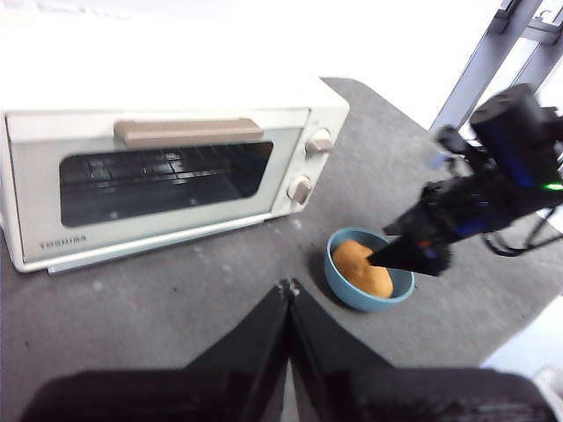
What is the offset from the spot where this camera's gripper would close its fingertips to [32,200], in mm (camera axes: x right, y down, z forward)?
(-218, -39, 219)

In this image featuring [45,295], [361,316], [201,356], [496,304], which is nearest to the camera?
[201,356]

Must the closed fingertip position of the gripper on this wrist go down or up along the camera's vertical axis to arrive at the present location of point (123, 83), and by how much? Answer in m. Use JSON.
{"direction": "up", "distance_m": 0.141}

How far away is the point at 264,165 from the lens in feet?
1.573

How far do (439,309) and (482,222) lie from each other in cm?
20.9

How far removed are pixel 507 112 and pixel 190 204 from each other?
33.0cm

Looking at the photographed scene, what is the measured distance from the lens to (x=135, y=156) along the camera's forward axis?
1.212 ft

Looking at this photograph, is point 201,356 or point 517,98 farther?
point 517,98

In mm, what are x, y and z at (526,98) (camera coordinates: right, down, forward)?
(201, -96, 339)

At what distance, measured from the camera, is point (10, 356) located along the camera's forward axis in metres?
0.350

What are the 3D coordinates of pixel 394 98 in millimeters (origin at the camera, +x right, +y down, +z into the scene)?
(376, -401, 1414)

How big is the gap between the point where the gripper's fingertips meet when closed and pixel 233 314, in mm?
349

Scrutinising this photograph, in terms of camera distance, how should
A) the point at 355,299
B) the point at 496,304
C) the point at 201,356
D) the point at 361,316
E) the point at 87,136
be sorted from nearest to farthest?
the point at 201,356, the point at 87,136, the point at 355,299, the point at 361,316, the point at 496,304

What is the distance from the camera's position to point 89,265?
44.2cm

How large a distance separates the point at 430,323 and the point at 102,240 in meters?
0.427

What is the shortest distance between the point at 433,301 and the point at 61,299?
47.6 centimetres

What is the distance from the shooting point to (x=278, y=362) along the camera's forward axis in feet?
0.327

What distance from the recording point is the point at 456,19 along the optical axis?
1.333 meters

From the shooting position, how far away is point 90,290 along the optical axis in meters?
0.420

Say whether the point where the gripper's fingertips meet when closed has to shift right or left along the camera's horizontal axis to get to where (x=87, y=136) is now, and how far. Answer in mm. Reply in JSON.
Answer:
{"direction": "left", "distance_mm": 164}

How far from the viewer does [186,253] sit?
0.499 m

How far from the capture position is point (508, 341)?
57.0cm

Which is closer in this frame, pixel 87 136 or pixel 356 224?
pixel 87 136

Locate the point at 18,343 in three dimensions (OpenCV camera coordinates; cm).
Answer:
(-24.3, 11.9, 36.0)

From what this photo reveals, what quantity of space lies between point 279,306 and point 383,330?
0.444m

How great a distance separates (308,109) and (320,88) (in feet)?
0.181

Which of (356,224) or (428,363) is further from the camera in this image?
(356,224)
